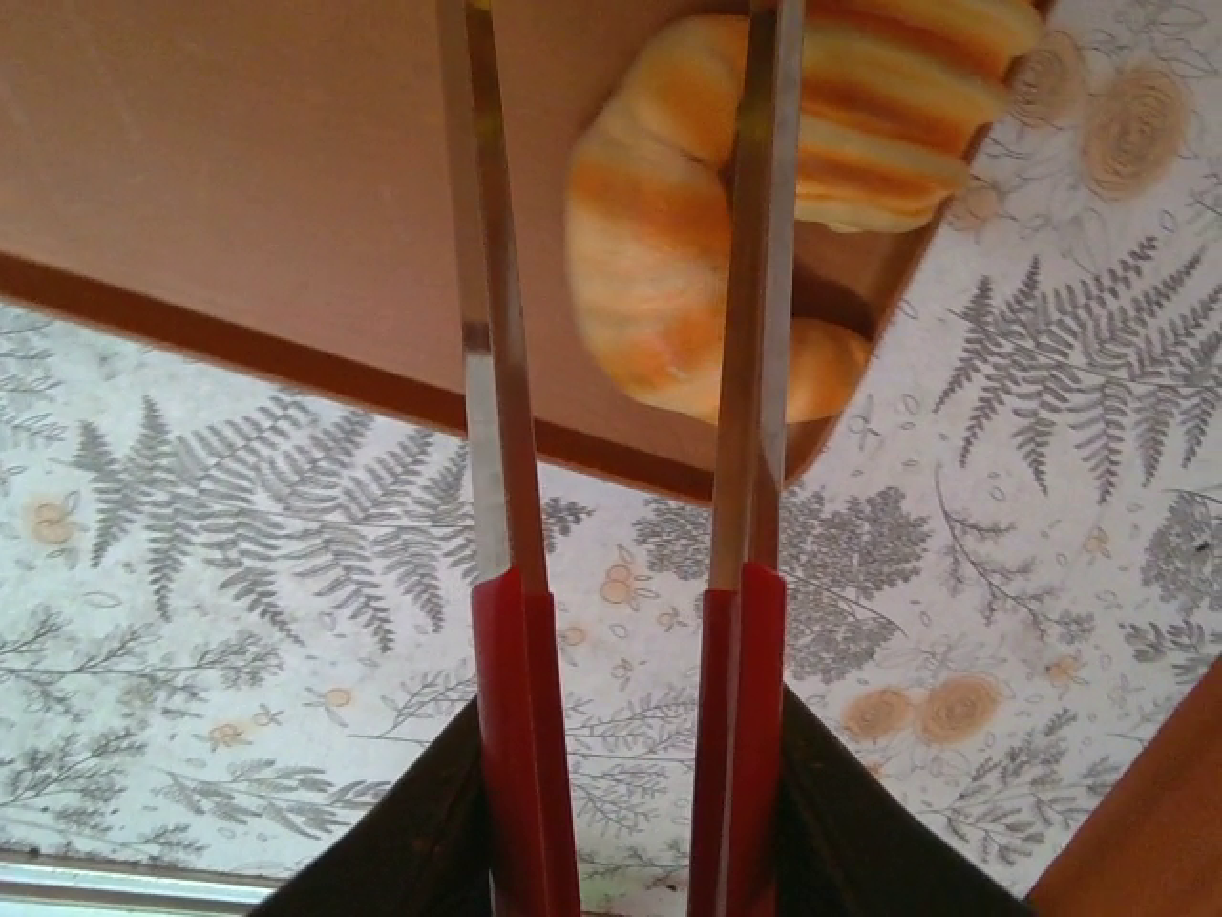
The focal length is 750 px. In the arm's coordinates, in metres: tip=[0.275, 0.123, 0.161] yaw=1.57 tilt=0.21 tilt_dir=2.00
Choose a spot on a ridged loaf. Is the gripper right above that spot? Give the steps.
Ridged loaf: at (898, 115)
Where the gripper would land: (530, 395)
Error right in the picture ≈ 0.091 m
Error up in the picture ≈ 0.076 m
Picture right, in the arm's axes = (cos(yaw), sin(yaw)) = (cos(1.57), sin(1.57)) = (0.001, 1.000)
Picture up, in the arm's axes = (-sin(yaw), cos(yaw)) = (-1.000, 0.001)
Move = error right × picture right + error up × picture up = 0.091 × (0.001, 1.000) + 0.076 × (-1.000, 0.001) = (-0.076, 0.091) m
New position = tip + move = (0.275, 0.123) + (-0.076, 0.091) = (0.199, 0.214) m
Distance to move = √((-0.076)² + 0.091²) = 0.119 m
Lined up (within 0.02 m)? 0.119 ≥ 0.02, so no
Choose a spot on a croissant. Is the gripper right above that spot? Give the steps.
Croissant: at (659, 287)
Where the gripper would land: (530, 395)
Error right in the picture ≈ 0.031 m
Error up in the picture ≈ 0.037 m
Picture right, in the arm's axes = (cos(yaw), sin(yaw)) = (cos(1.57), sin(1.57)) = (0.001, 1.000)
Picture up, in the arm's axes = (-sin(yaw), cos(yaw)) = (-1.000, 0.001)
Move = error right × picture right + error up × picture up = 0.031 × (0.001, 1.000) + 0.037 × (-1.000, 0.001) = (-0.037, 0.031) m
New position = tip + move = (0.275, 0.123) + (-0.037, 0.031) = (0.238, 0.154) m
Distance to move = √((-0.037)² + 0.031²) = 0.048 m
Lined up (within 0.02 m)? 0.048 ≥ 0.02, so no
